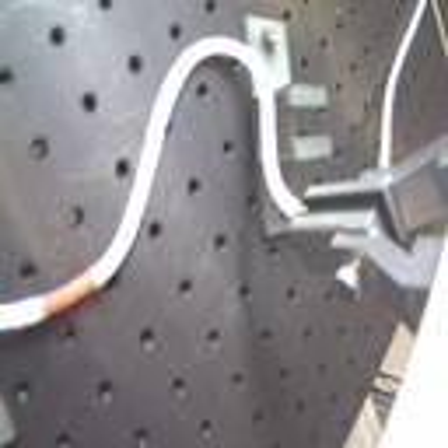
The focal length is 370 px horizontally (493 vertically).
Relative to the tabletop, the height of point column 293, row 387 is 0.0 cm.
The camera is 14.5 cm above the tabletop.
